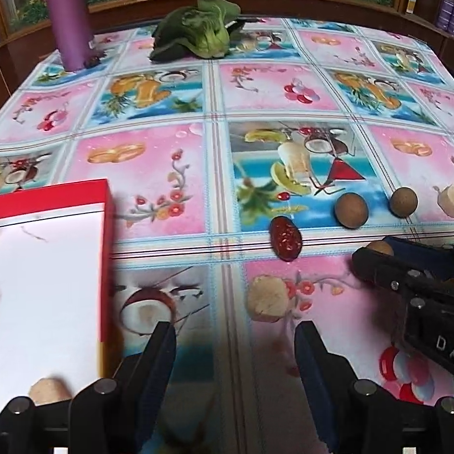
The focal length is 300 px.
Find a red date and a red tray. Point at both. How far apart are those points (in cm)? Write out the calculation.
Red date: pixel (285, 236), depth ≈ 17.9 cm
Red tray: pixel (106, 224), depth ≈ 17.3 cm
Difference in the image plane ≈ 11.0 cm
Depth difference = 17.9 - 17.3 = 0.6 cm
Straight-line distance = √(difference in the image plane² + depth difference²) = √(11.0² + 0.6²) = 11.0 cm
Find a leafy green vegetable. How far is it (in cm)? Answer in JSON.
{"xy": [198, 33], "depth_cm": 31.3}
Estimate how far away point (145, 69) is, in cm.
33.9
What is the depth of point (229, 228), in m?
0.20
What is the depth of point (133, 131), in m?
0.26
